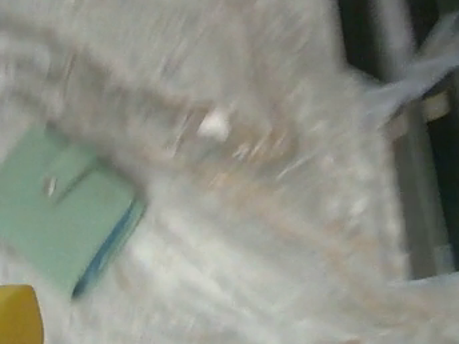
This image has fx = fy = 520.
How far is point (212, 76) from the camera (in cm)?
35.0
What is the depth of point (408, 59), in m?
0.296
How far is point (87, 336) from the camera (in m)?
0.317
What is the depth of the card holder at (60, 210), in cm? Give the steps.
True span ~ 8.2 cm
Edge pixels: (21, 255), (102, 159)
Span in the image = sqrt((102 - 21)**2 + (255 - 159)**2) = 126 px
Distance = focal length * true span / span in the image = 520 * 8.2 / 126 = 33.8 cm
